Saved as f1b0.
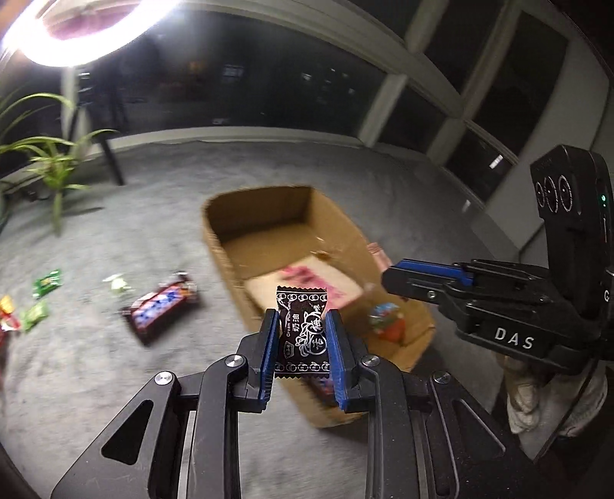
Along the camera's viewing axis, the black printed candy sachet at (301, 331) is 0.120 m out.
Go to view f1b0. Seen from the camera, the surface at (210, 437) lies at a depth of 0.044 m.
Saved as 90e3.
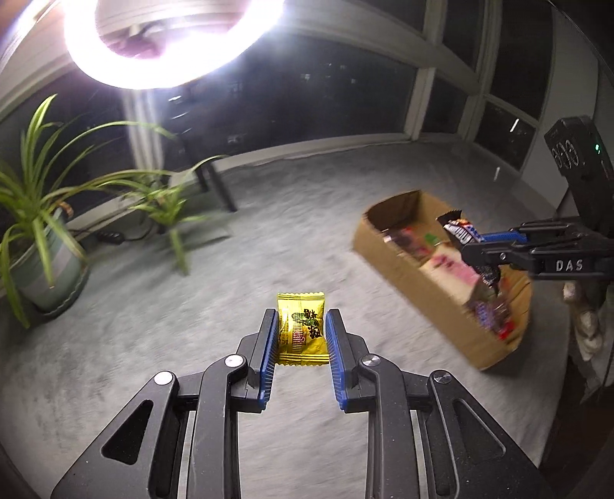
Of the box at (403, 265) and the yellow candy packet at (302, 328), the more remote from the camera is the box.
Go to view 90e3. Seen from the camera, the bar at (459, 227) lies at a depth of 0.169 m.
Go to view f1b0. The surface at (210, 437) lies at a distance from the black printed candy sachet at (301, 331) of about 0.080 m.
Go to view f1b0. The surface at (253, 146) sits 0.511 m from the camera.
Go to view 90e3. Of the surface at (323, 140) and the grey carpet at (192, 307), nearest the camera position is the grey carpet at (192, 307).
